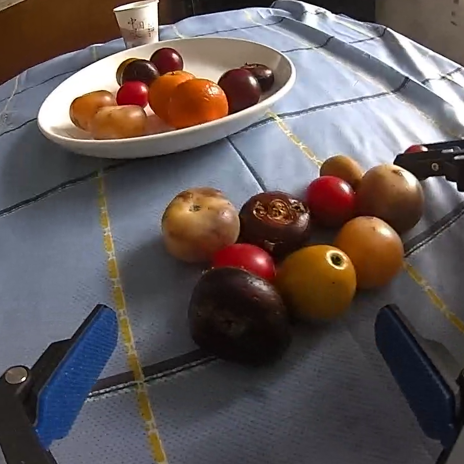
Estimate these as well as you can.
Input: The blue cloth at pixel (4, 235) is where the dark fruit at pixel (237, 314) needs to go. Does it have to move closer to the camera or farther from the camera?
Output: farther
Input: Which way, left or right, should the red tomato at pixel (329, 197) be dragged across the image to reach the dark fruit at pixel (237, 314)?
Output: left
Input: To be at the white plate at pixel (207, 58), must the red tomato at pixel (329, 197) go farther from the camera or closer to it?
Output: farther
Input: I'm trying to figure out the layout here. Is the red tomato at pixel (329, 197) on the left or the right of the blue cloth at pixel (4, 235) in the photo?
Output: right
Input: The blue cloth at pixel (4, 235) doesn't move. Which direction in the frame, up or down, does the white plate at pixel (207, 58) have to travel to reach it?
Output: down
